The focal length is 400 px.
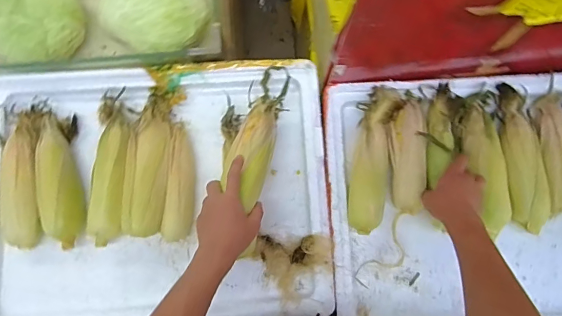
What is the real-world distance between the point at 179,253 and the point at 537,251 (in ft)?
2.02

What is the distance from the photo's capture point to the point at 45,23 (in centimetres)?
70.5

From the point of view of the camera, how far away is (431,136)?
70.0 centimetres

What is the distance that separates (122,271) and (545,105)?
0.79m

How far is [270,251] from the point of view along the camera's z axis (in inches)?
27.30

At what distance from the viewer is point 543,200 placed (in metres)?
0.67

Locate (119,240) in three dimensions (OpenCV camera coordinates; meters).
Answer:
(-0.278, 0.143, 0.695)

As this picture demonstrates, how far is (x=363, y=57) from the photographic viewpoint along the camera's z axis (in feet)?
2.23

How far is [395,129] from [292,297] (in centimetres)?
33.7

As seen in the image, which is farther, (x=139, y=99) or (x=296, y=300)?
(x=139, y=99)

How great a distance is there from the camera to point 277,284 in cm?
68.1

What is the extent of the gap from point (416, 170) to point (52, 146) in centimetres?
61.1

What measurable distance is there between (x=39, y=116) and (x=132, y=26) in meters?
0.23

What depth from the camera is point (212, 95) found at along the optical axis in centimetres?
73.5

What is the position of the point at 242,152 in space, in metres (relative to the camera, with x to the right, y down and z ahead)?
(-0.061, -0.009, 0.635)

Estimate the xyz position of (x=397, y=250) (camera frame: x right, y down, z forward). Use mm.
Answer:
(201, 160, 697)

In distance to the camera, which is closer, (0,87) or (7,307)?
(7,307)

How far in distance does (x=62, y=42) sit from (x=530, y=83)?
2.736ft

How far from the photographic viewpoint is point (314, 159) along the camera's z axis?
0.70 metres

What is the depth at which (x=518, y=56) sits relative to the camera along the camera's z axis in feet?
2.26
